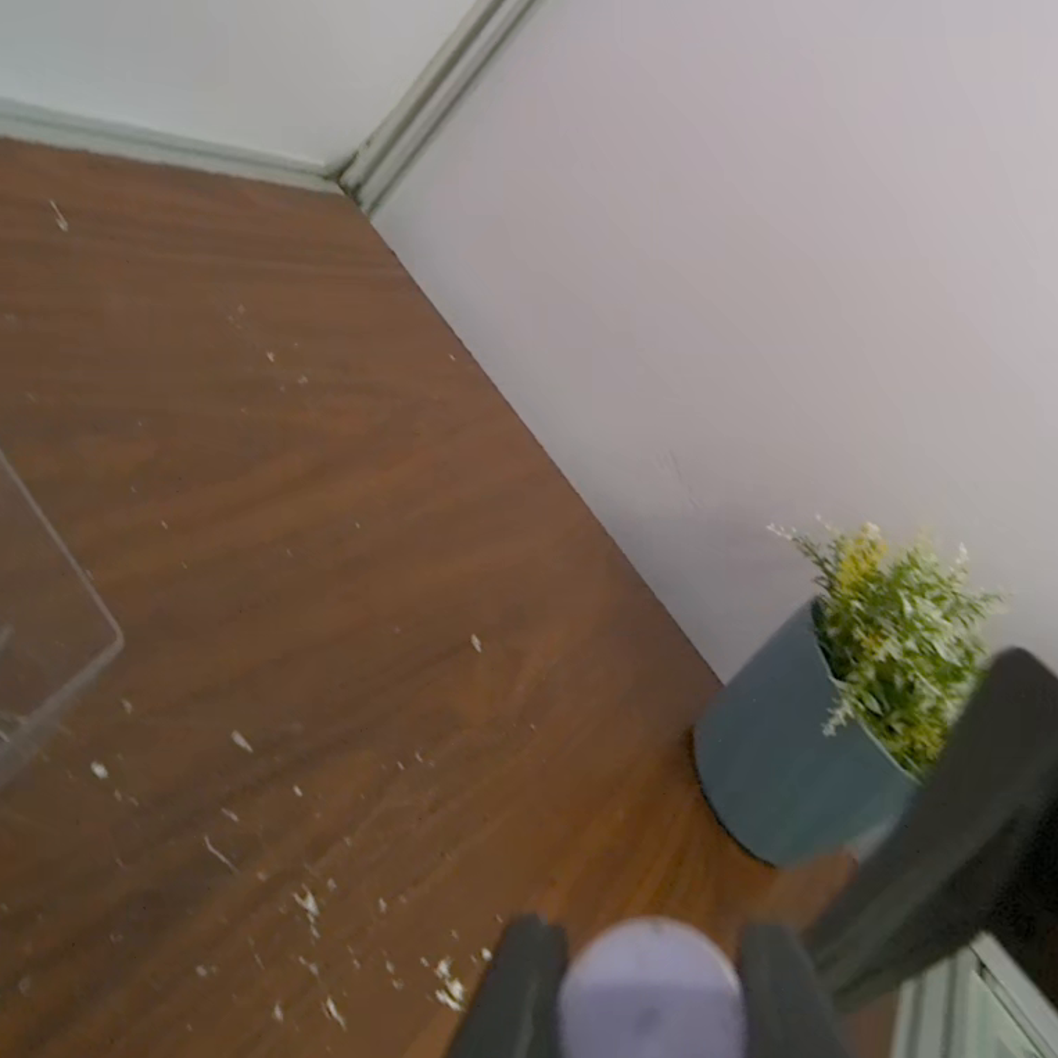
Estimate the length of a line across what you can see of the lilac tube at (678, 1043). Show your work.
Actual size ≈ 1.5 cm
Edge pixels: (558, 1043), (746, 1043)
Apparent size = 746 − 558 = 188 px
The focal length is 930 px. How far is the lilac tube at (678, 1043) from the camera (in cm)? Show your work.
Depth = focal length × actual size / apparent size = 930 × 1.5 / 188 = 7.4 cm
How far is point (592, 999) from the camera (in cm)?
7.7
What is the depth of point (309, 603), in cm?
45.5
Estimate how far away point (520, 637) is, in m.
0.558
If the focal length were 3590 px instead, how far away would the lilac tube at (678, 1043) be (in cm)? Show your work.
Depth = focal length × actual size / apparent size = 3590 × 1.5 / 188 = 28.6 cm
